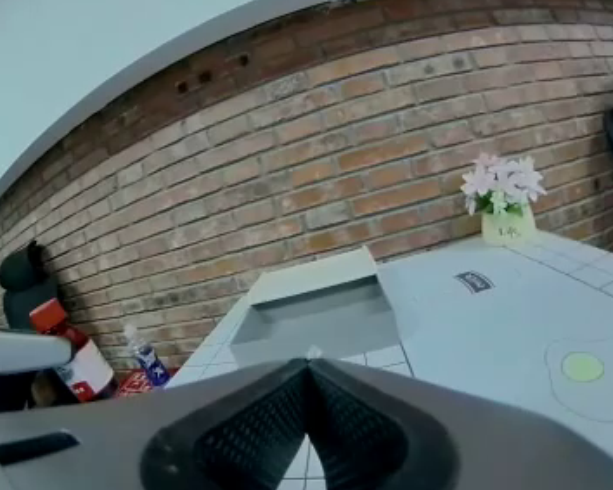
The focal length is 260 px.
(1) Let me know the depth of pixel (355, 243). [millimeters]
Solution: 671 millimeters.
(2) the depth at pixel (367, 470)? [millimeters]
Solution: 68 millimeters.
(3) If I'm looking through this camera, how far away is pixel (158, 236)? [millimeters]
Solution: 746 millimeters.
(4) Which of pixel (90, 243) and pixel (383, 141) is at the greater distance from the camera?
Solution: Pixel (90, 243).
